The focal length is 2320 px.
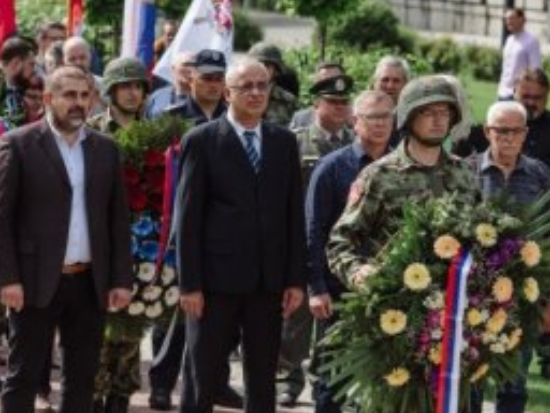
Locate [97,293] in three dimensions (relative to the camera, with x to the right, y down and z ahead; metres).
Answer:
(-0.79, 0.39, 10.36)

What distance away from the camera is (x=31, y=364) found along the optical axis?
33.9 feet

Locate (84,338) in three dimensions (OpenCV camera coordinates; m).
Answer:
(-0.86, 0.60, 10.44)

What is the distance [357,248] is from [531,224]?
73 cm

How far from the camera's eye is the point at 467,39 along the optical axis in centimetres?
4764

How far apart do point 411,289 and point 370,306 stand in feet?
0.62

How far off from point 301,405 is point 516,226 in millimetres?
4031

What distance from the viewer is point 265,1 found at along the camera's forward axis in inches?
2188

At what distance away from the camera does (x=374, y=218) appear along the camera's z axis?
9471 mm

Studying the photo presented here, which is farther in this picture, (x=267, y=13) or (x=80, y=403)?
(x=267, y=13)

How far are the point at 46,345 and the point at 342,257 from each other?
1.66 m

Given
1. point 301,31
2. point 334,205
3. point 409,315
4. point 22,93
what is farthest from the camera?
point 301,31

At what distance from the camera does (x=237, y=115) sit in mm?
10470

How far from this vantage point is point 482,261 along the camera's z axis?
29.9 ft

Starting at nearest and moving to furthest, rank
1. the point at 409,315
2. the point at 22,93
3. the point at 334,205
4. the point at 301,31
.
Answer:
the point at 409,315 < the point at 334,205 < the point at 22,93 < the point at 301,31

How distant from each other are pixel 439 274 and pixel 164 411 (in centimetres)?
395

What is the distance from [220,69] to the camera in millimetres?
11734

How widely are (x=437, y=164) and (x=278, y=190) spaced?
1.18m

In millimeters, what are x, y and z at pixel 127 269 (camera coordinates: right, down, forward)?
(-663, 286, 10439)

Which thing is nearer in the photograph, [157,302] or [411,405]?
[411,405]

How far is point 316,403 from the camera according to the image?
10885mm

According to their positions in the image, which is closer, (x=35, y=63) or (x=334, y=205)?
(x=334, y=205)

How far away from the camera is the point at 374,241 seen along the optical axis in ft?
31.2
